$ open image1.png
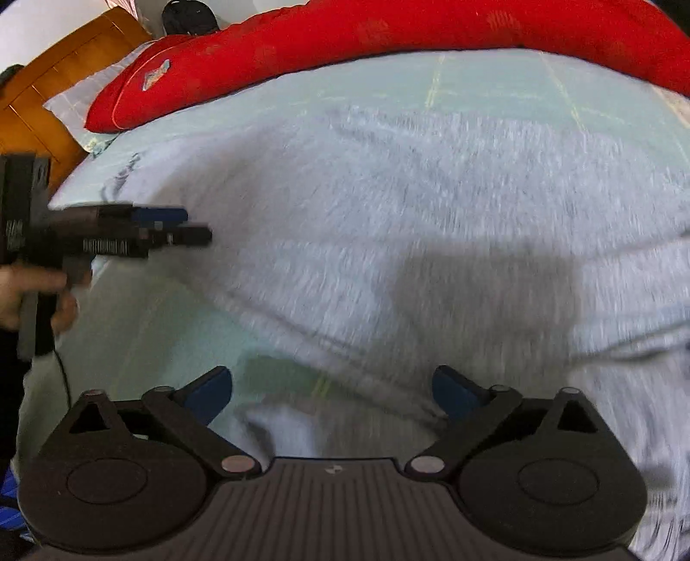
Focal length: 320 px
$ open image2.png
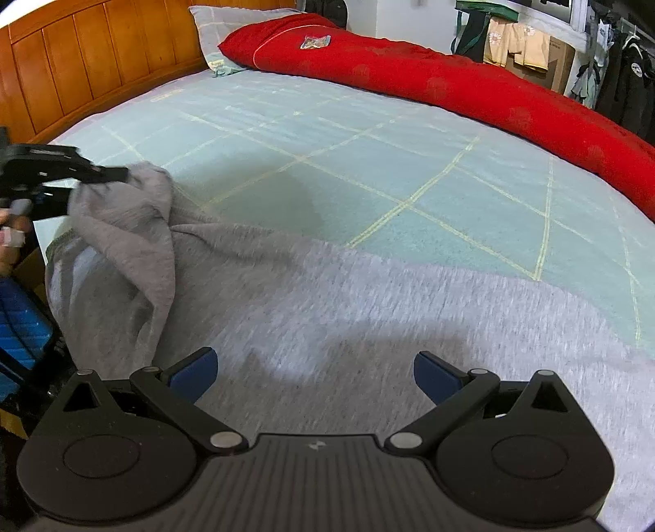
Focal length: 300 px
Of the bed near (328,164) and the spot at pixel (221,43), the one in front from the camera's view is the bed near (328,164).
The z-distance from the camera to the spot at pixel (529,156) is 44.7cm.
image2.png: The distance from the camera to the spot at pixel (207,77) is 85.0cm.
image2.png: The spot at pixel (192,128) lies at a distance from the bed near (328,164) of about 30.1cm.
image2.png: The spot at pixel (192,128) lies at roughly 47.9cm from the camera.
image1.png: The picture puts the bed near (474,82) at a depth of 27.6cm.
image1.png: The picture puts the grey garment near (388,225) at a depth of 18.2cm.
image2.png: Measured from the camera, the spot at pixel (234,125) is 47.3cm away.
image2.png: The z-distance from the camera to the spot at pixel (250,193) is 32.9cm.
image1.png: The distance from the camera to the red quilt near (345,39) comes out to 38.1cm.
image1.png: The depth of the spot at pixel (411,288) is 15.3cm.
